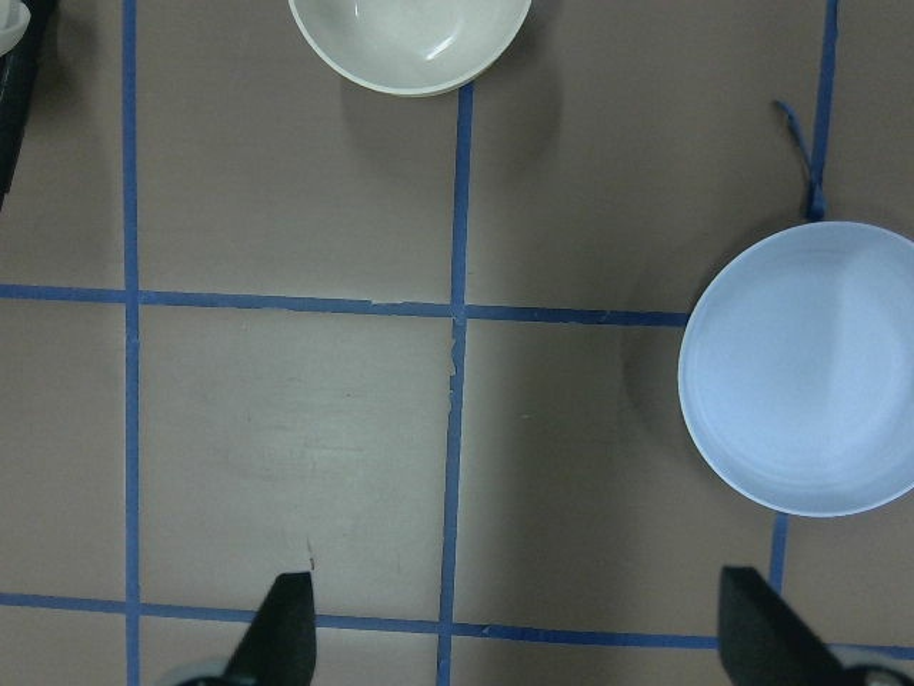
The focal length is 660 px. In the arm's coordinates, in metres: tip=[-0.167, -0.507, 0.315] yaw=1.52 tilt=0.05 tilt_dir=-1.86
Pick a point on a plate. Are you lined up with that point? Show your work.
Plate: pixel (807, 372)
Where the gripper would land: (498, 382)
Offset right in the image ≈ 0.219 m
Offset up in the image ≈ 0.007 m
Image right, in the arm's axes = (cos(yaw), sin(yaw)) = (cos(1.52), sin(1.52)) = (0.051, 0.999)
Image up, in the arm's axes = (-sin(yaw), cos(yaw)) = (-0.999, 0.051)
Move = offset right × image right + offset up × image up = 0.219 × (0.051, 0.999) + 0.007 × (-0.999, 0.051) = (0.004, 0.219) m
Target = tip + move = (-0.167, -0.507) + (0.004, 0.219) = (-0.163, -0.288) m
Length of the move = √(0.004² + 0.219²) = 0.219 m
Lined up (within 0.02 m)? 0.219 ≥ 0.02, so no
